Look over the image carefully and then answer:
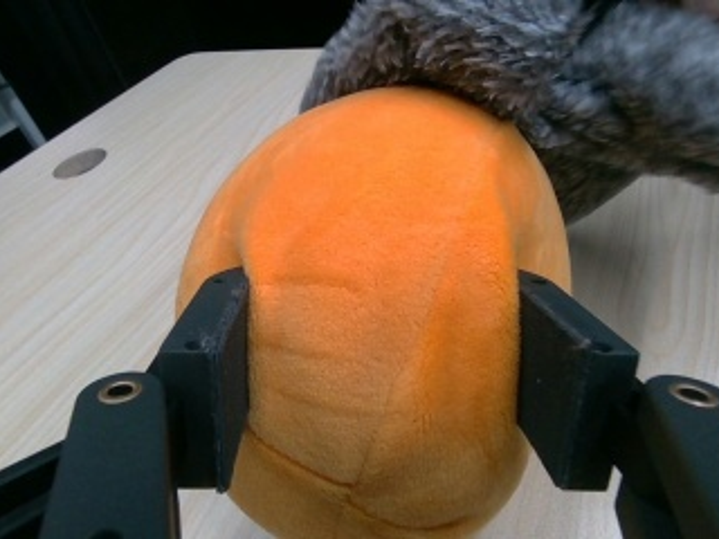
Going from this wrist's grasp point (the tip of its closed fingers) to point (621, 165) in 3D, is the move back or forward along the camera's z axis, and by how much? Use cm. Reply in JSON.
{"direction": "forward", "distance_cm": 3.7}

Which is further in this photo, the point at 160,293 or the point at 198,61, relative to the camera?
the point at 198,61

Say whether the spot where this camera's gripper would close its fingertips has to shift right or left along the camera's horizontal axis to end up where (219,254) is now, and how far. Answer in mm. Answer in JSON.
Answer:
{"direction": "left", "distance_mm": 32}

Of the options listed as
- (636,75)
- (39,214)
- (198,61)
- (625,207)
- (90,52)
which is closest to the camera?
(636,75)

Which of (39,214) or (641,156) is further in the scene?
(39,214)

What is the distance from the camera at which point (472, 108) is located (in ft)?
0.377

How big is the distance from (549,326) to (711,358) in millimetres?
163

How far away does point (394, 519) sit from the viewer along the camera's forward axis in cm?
8.0

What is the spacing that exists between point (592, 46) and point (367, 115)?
7.2 centimetres

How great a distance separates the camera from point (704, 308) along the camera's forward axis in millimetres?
214

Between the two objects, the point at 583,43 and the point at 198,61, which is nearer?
the point at 583,43

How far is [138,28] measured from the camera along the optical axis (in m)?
1.278

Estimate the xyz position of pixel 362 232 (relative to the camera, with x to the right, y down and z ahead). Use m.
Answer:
(0.000, -0.006, 0.084)

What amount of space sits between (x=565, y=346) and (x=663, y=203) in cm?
23.8

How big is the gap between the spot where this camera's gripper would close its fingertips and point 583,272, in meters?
0.163

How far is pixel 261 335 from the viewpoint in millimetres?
84

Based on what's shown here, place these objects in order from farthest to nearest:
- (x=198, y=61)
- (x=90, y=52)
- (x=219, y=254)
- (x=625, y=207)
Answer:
(x=90, y=52) > (x=198, y=61) > (x=625, y=207) > (x=219, y=254)

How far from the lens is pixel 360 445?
78mm

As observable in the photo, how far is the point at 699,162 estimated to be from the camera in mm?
139

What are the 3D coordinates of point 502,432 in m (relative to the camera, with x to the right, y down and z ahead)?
(0.024, 0.028, 0.084)

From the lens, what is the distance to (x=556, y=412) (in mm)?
74

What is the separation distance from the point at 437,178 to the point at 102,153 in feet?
1.423

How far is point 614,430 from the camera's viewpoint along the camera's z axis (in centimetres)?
6.8

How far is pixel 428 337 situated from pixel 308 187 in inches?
1.34

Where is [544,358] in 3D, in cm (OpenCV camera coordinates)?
(2.9, 1.4, 7.9)

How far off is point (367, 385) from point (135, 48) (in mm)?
1539

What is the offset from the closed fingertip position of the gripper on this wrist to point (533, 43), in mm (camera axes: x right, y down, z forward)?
(39, -62, 5)
